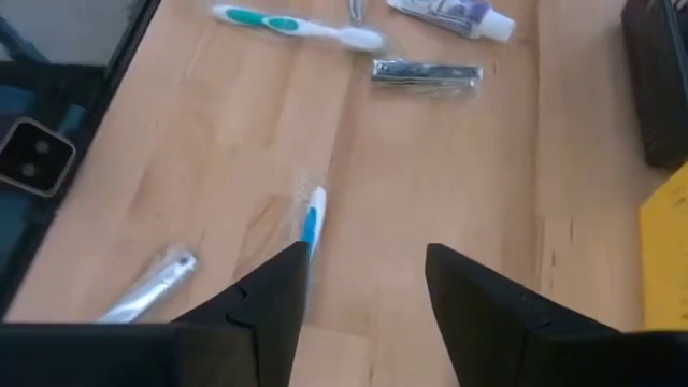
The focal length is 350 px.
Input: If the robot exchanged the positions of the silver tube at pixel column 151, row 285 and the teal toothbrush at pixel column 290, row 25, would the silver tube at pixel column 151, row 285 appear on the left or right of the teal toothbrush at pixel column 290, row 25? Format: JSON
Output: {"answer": "right"}
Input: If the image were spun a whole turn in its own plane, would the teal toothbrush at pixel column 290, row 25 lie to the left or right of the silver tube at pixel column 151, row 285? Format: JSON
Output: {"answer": "right"}
